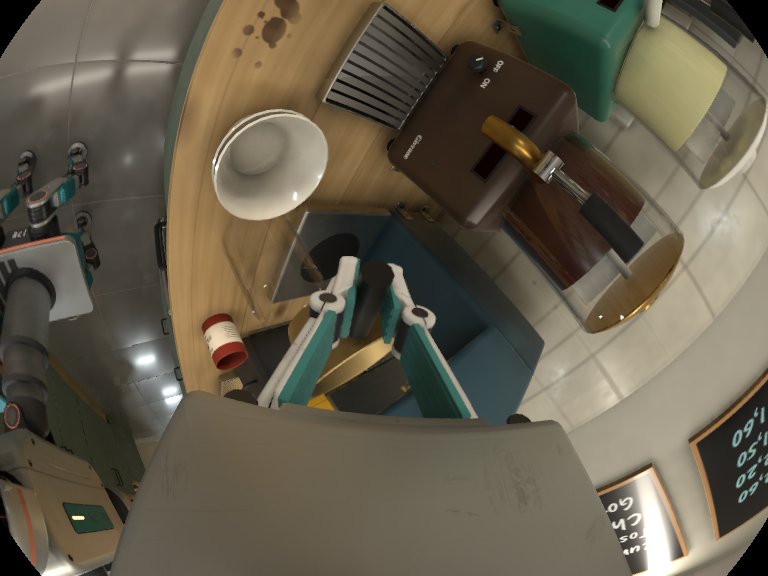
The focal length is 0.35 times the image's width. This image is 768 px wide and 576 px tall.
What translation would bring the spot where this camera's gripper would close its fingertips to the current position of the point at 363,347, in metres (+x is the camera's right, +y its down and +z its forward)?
(-0.005, 0.043, 0.019)

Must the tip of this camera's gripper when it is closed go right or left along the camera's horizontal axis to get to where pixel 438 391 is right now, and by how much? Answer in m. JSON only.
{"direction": "right", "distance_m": 0.030}

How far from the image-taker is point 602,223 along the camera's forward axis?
15.0 cm

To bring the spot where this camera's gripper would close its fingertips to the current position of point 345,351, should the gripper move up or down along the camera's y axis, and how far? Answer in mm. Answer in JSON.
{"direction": "down", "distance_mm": 46}

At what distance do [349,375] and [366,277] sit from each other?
0.606 ft

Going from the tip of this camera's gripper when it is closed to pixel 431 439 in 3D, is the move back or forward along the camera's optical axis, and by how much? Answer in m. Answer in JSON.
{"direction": "back", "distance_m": 0.123}

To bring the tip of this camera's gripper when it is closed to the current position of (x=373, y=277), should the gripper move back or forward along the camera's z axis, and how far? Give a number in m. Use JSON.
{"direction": "back", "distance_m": 0.036}

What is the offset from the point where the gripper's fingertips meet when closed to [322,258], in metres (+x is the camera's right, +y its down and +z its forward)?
(-0.103, -0.054, 0.310)

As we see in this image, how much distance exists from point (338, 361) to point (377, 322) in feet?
0.146

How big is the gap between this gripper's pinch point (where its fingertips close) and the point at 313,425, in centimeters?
12.8

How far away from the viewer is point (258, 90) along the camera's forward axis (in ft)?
0.674

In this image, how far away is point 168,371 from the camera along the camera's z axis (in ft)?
5.997

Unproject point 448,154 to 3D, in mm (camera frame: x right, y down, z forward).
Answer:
(82, -170, 309)

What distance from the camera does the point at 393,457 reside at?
0.044 metres

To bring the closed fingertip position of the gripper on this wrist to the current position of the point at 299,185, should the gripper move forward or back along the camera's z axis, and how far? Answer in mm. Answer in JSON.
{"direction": "forward", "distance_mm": 107}

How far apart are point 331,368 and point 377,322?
5.1 centimetres

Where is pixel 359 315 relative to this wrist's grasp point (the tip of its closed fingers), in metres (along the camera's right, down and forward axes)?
(-0.005, 0.017, -0.009)

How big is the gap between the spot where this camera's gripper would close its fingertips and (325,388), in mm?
146

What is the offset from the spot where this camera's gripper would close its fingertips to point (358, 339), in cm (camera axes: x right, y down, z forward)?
(-0.9, 3.8, 2.3)

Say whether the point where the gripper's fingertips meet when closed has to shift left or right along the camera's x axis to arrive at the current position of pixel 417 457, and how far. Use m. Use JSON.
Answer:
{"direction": "right", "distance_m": 0.016}
